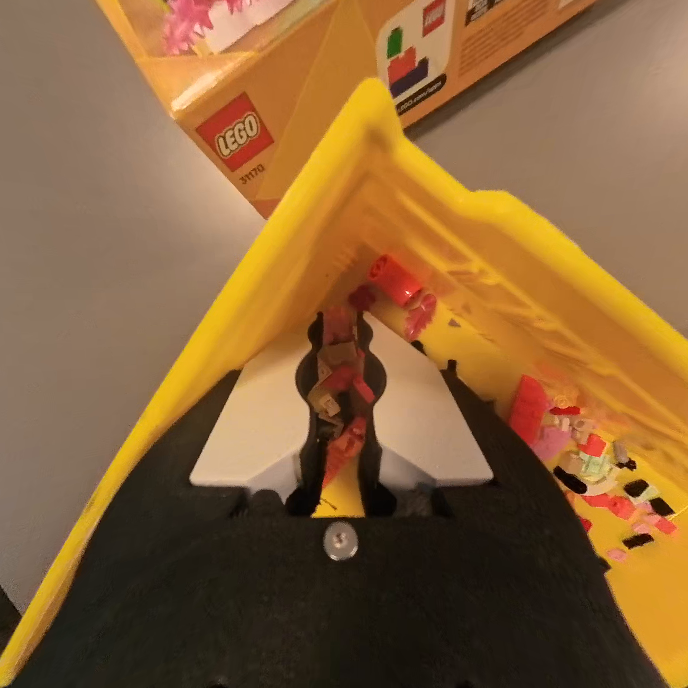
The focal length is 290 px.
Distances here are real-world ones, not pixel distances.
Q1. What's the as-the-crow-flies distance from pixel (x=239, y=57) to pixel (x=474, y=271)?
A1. around 0.094 m

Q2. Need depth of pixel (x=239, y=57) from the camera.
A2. around 0.084 m

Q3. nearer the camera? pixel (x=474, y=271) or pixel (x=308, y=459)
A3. pixel (x=308, y=459)

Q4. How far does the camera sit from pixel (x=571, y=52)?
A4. around 0.132 m

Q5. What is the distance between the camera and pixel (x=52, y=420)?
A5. around 0.192 m

